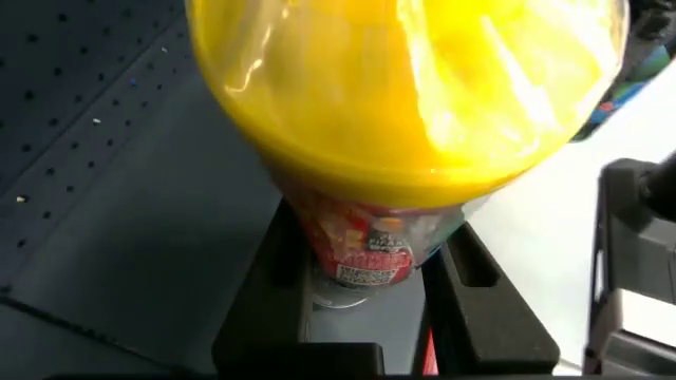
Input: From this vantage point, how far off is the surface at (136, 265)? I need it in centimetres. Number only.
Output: 26.0
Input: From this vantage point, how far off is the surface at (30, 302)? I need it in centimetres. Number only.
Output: 24.4
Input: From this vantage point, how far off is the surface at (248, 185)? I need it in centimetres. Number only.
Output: 30.2
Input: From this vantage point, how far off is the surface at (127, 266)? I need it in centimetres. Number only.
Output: 26.0
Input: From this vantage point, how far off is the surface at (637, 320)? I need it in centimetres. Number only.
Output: 38.2
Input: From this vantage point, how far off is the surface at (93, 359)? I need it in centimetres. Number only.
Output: 22.8
